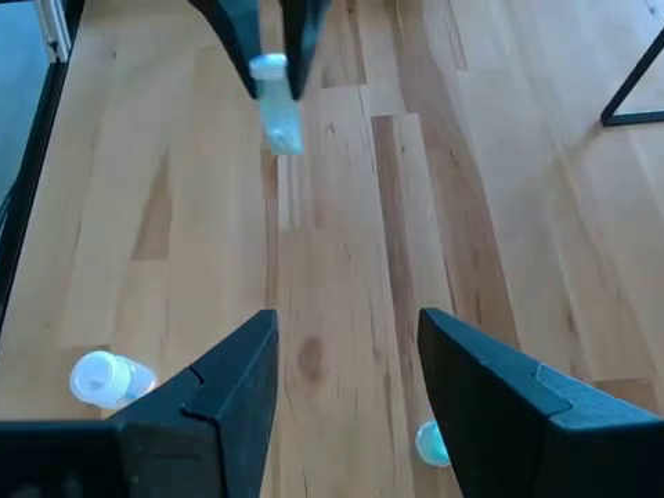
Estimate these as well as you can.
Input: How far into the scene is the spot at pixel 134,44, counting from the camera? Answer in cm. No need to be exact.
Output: 48
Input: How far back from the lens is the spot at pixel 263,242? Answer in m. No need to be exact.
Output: 0.38
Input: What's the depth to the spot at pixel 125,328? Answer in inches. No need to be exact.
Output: 14
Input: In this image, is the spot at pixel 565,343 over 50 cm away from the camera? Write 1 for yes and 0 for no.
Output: 0
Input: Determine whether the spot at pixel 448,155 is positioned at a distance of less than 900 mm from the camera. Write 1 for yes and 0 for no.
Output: 1
